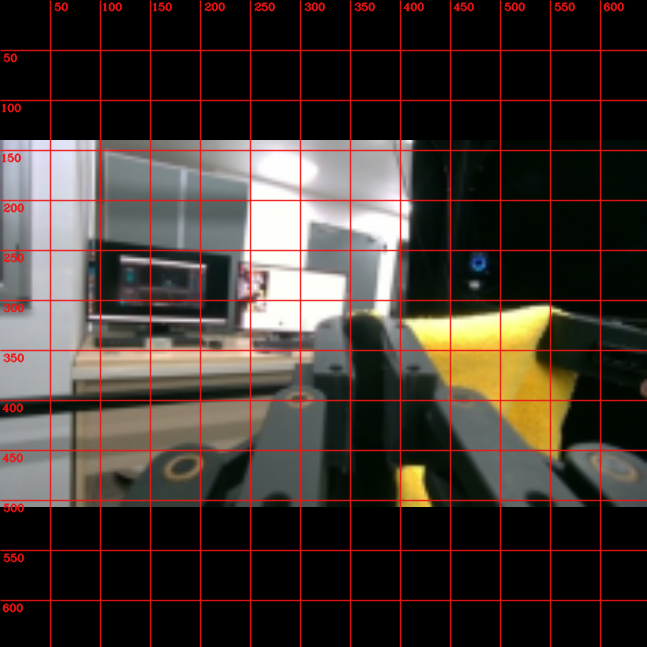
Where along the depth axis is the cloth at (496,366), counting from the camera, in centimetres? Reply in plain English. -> Estimated at 15 cm.
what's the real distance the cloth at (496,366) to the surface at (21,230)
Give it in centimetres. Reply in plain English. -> Roughly 131 cm in a straight line.
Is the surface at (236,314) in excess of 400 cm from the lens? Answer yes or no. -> no
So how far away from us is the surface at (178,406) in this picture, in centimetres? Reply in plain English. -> Approximately 134 cm.
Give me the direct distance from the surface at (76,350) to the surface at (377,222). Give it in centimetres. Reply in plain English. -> roughly 505 cm
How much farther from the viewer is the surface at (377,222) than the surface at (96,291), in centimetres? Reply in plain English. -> by 413 cm
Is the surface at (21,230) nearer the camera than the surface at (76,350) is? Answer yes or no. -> yes
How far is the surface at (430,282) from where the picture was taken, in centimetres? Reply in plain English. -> It's roughly 147 cm from the lens.
